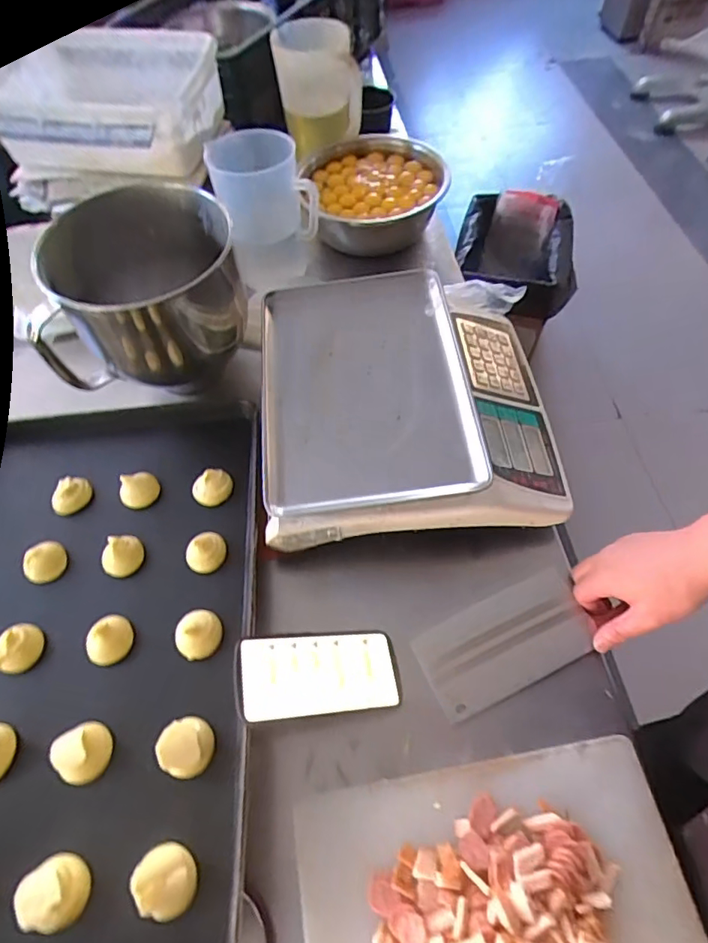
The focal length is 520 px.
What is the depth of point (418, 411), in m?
0.595
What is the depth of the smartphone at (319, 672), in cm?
51.8
